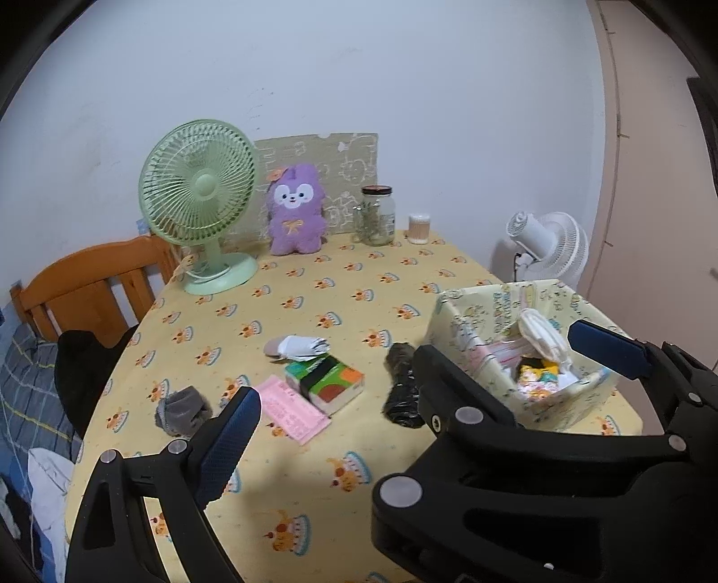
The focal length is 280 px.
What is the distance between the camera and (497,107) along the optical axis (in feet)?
1.977

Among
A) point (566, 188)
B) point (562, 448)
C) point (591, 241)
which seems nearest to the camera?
point (562, 448)

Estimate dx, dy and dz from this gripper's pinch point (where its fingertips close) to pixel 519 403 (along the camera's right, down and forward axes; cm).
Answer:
(10.5, 2.5, 2.5)

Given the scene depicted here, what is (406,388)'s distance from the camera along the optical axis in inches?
10.20

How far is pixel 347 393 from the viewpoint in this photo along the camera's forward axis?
268mm

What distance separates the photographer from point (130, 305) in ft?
2.079

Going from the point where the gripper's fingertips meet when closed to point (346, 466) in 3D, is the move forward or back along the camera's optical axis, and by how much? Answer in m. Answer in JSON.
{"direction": "forward", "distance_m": 0.087}

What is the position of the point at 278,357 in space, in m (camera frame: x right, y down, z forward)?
(-0.103, 0.053, 0.326)

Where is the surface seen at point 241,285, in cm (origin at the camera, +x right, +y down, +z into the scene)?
(-23.5, -5.5, 50.3)

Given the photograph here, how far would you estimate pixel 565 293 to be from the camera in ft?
0.939

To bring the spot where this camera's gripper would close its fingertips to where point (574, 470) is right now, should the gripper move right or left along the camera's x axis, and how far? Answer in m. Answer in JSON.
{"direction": "right", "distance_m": 0.043}

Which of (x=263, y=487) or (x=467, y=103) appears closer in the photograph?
(x=263, y=487)

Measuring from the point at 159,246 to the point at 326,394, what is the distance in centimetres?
64.8

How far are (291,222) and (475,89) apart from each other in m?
0.674

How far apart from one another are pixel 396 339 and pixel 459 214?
60.2cm

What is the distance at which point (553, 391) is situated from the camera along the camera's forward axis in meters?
0.231

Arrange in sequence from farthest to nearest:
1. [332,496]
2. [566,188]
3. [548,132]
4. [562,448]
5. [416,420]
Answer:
1. [566,188]
2. [548,132]
3. [416,420]
4. [332,496]
5. [562,448]

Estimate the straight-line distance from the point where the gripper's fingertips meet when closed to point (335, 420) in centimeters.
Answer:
15.0

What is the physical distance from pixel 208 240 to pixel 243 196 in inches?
3.95

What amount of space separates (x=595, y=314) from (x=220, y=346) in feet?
1.607

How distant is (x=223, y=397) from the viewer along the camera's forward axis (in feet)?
0.916

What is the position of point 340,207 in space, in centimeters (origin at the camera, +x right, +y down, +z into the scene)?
(-5.6, -28.2, 69.8)

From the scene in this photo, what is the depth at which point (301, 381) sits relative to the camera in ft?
0.902

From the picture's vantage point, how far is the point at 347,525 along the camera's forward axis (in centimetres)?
17.1

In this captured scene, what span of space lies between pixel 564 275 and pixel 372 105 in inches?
27.82

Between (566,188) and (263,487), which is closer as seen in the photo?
(263,487)

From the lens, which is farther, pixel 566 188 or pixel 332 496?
pixel 566 188
